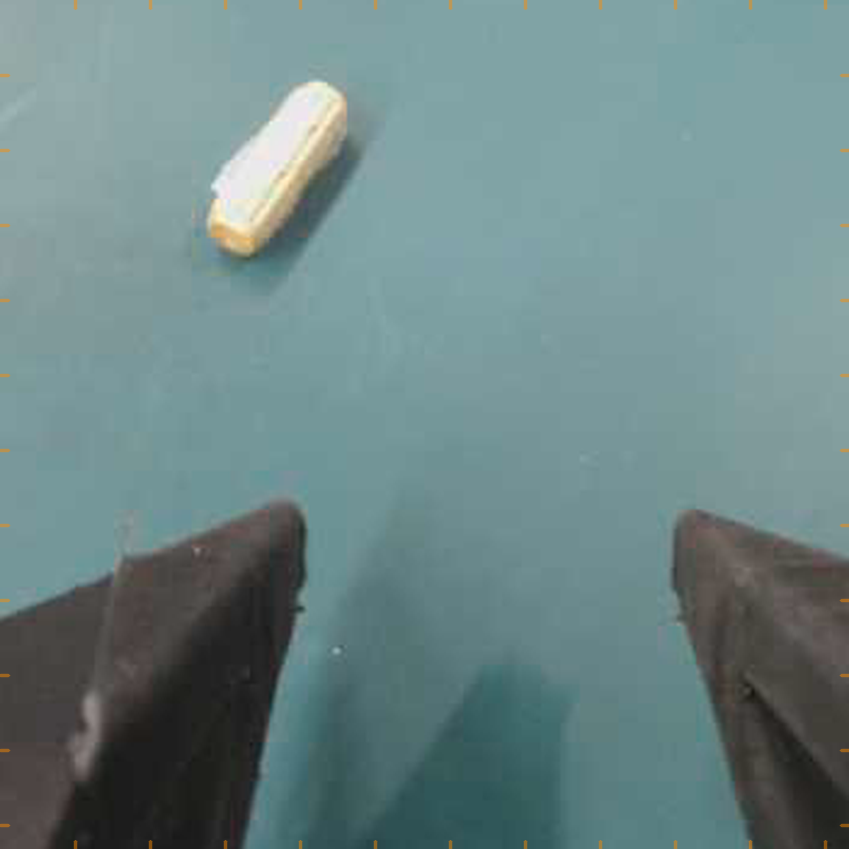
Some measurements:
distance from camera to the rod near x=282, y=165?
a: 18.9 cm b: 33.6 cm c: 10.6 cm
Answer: a: 18.9 cm
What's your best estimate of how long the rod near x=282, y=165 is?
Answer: 2.5 cm
